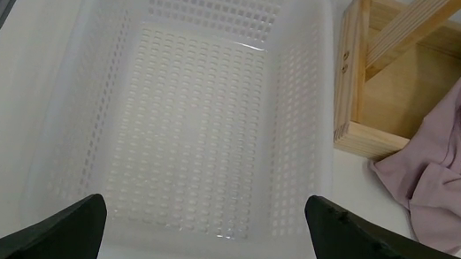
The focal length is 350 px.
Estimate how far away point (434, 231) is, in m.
0.434
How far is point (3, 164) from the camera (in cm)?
37.3
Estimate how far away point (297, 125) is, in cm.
38.4
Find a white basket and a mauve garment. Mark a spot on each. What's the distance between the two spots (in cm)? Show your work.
White basket: pixel (188, 115), depth ≈ 42.9 cm
Mauve garment: pixel (440, 177), depth ≈ 40.8 cm
Gap in the image plane ≈ 31.0 cm
Depth gap = 42.9 − 40.8 = 2.1 cm
Straight-line distance = √(gap in the image plane² + depth gap²) = √(31.0² + 2.1²) = 31.1 cm
